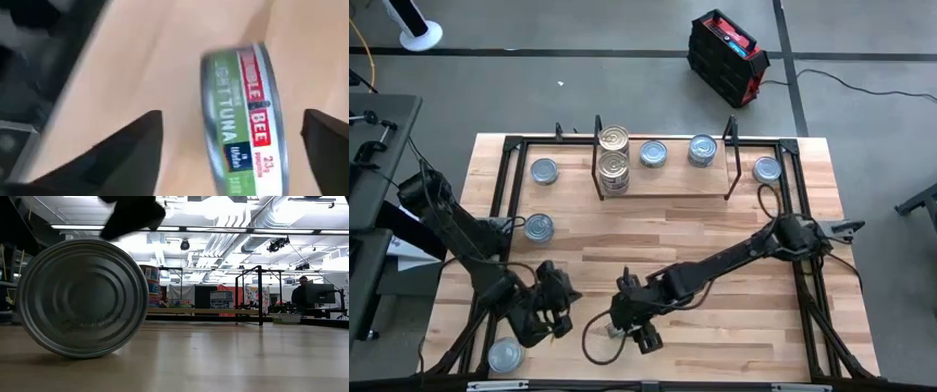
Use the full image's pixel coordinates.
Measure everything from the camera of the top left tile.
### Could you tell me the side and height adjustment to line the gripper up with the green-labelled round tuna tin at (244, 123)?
Right: 1cm, down: 1cm

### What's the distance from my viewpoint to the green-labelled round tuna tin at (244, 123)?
13cm

